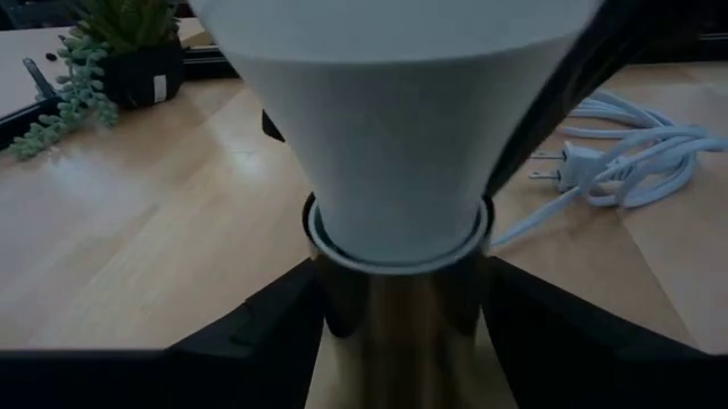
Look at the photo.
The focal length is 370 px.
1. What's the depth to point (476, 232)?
I'd say 0.074 meters.
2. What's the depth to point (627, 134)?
I'd say 0.243 meters.
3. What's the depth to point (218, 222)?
I'd say 0.209 meters.
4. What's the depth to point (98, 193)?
I'd say 0.246 meters.
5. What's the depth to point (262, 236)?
I'd say 0.194 meters.
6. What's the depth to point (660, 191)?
I'd say 0.190 meters.
